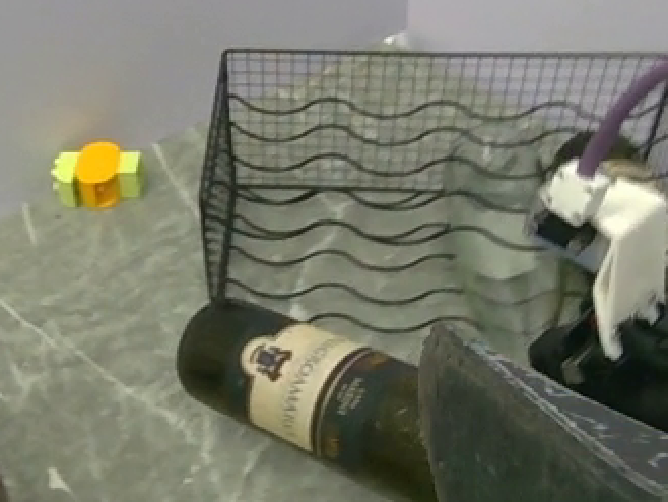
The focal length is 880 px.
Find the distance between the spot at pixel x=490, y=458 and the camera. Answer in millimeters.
Depth: 120 millimeters.

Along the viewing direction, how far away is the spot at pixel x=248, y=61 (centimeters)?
94.4 centimeters, roughly.

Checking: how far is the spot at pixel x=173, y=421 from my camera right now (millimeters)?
636 millimeters, roughly.

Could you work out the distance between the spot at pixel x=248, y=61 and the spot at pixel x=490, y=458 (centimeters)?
The distance is about 86.3 centimeters.

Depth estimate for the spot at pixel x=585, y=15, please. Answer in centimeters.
88.9 centimeters from the camera.

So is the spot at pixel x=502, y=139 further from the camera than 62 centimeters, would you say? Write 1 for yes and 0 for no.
1

